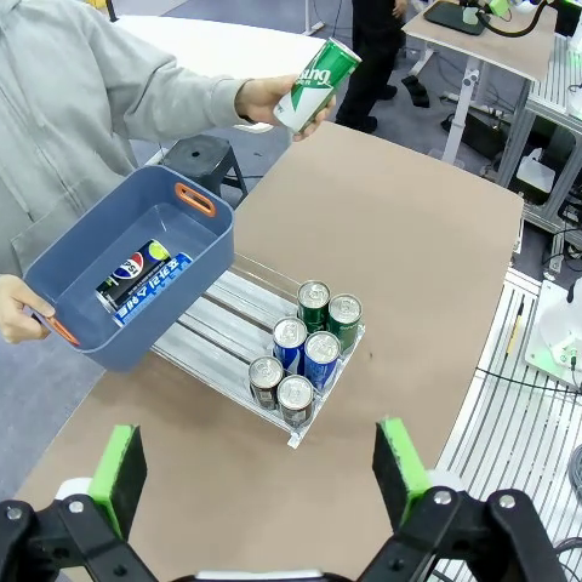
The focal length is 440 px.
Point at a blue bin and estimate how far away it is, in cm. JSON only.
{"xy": [157, 205], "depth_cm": 74.9}
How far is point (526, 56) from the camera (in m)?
1.345
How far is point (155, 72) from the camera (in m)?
0.726
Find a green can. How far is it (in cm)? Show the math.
Pixel: (346, 309)
Edges: (328, 321), (358, 323)
Size in pixels = √((358 − 328)² + (323 − 321)²) = 30 px
Actual size ≈ 4.6 cm
Distance from the camera = focal length × actual size / size in pixels = 440 × 4.6 / 30 = 67.5 cm
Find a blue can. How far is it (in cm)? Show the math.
Pixel: (321, 348)
Edges: (305, 361), (336, 363)
Size in pixels = √((336 − 305)² + (363 − 361)²) = 31 px
Actual size ≈ 4.6 cm
Distance from the camera = focal length × actual size / size in pixels = 440 × 4.6 / 31 = 65.3 cm
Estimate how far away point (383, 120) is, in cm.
250.6
